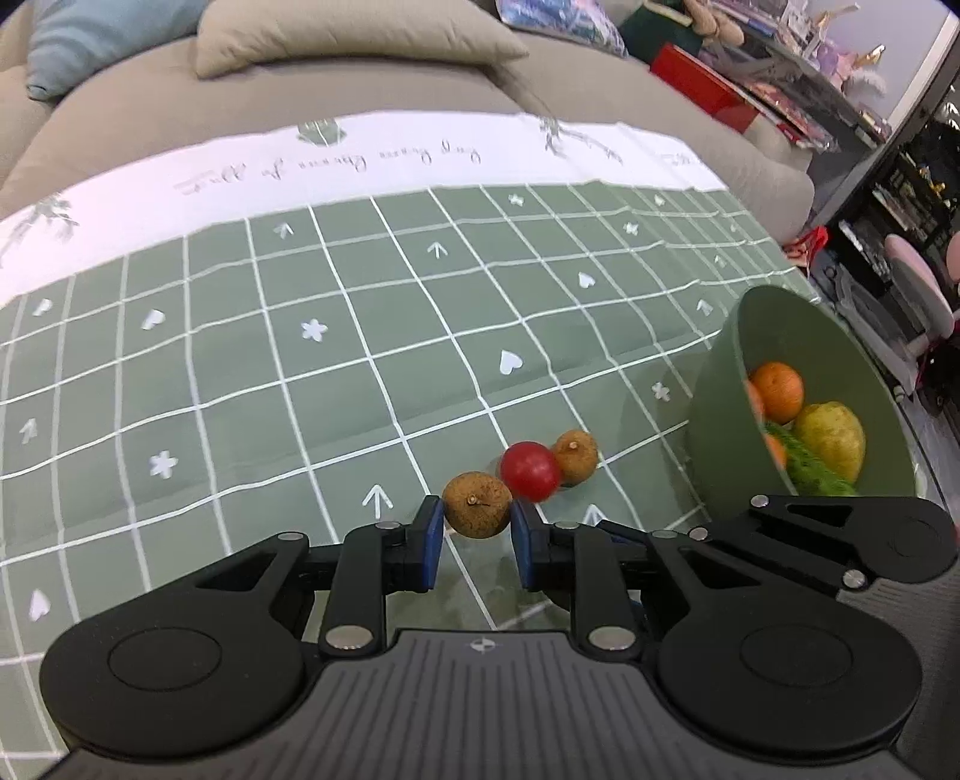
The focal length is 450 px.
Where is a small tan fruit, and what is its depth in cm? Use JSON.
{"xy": [478, 499], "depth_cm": 14.6}
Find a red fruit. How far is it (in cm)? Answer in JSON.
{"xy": [531, 472], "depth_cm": 20.0}
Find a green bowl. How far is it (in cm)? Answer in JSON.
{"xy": [771, 323], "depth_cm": 25.8}
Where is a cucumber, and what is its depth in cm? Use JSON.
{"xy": [808, 472], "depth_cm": 19.2}
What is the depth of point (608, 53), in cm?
77.4
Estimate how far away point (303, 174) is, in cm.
30.5
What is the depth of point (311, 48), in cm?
39.3
